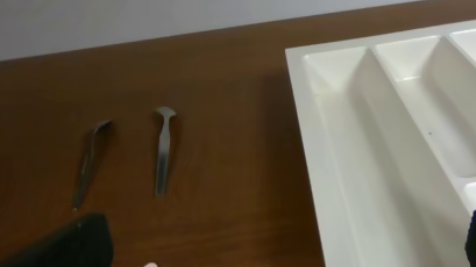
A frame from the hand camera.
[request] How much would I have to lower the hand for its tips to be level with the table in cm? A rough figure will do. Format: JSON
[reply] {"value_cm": 16}
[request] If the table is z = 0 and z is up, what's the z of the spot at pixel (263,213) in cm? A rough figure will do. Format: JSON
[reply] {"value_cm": 0}
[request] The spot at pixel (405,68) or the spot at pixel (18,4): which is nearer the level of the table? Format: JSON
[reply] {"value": "spot at pixel (405,68)"}
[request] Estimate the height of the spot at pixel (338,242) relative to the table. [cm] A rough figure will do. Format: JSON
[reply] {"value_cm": 5}
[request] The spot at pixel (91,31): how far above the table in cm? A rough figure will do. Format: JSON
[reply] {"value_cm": 3}
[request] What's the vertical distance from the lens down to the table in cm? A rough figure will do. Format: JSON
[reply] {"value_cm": 24}
